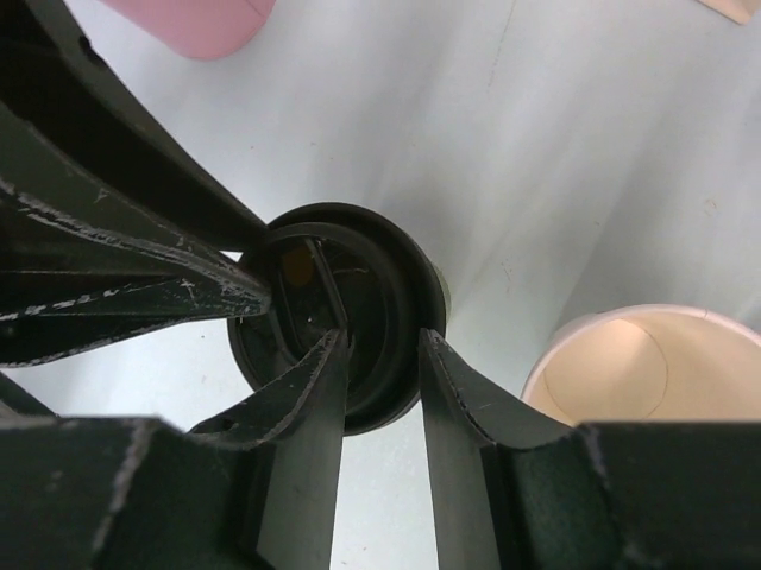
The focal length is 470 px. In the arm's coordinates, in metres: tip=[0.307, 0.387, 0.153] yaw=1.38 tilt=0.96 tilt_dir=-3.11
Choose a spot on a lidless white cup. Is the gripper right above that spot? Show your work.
Lidless white cup: pixel (654, 362)
Spot straight below the gripper: (391, 338)
Error right in the picture ≈ 0.107 m
Error up in the picture ≈ -0.020 m
Picture right, in the arm's axes = (cos(yaw), sin(yaw)) = (cos(1.38), sin(1.38)) = (0.190, 0.982)
Picture up, in the arm's axes = (-sin(yaw), cos(yaw)) = (-0.982, 0.190)
Move = error right × picture right + error up × picture up = 0.107 × (0.190, 0.982) + (-0.020) × (-0.982, 0.190) = (0.040, 0.101) m
New position = tip + move = (0.307, 0.387) + (0.040, 0.101) = (0.347, 0.488) m
Length of the move = √(0.040² + 0.101²) = 0.109 m
Lined up (within 0.02 m)? 0.109 ≥ 0.02, so no
